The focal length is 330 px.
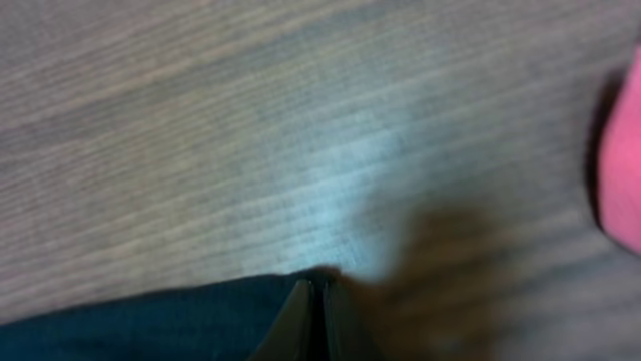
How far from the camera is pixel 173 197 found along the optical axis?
0.117 metres

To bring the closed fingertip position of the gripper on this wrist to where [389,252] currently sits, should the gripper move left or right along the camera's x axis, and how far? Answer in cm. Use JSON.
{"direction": "right", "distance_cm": 2.2}

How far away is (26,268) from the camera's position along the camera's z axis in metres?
0.127

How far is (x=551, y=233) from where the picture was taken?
0.090m

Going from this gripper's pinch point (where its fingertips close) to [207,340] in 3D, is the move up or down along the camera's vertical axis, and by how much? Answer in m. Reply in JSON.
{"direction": "down", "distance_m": 0.018}

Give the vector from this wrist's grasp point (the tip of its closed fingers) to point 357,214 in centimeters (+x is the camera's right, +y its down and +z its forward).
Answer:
(1.3, -2.4, 0.8)

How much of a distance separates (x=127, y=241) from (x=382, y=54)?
11.2 cm

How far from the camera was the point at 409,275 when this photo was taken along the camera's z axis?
0.097 meters

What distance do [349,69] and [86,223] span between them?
114 mm

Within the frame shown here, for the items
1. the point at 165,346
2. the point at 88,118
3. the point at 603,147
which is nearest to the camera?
the point at 603,147

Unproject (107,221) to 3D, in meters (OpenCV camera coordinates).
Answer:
(-0.079, 0.016, 0.122)

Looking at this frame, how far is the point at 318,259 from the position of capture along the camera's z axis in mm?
103

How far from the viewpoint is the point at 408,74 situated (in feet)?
0.342

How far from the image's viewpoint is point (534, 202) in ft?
0.303

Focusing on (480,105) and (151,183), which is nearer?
(480,105)

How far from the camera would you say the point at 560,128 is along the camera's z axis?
93 mm

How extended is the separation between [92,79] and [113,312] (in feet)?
0.301

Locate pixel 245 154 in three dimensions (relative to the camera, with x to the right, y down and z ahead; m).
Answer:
(-0.025, -0.008, 0.113)

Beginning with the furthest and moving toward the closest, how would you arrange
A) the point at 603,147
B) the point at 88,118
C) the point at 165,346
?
the point at 88,118
the point at 165,346
the point at 603,147

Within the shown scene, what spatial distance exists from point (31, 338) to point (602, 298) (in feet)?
0.616

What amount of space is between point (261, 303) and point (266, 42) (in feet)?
0.295

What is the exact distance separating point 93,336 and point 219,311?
5.0 cm

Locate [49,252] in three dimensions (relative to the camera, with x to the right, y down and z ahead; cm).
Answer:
(-10.5, 2.8, 12.6)

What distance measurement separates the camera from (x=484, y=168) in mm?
96

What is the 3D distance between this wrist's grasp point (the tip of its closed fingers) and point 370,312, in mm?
17

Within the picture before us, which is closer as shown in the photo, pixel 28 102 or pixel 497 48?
pixel 497 48

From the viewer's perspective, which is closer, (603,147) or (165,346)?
(603,147)
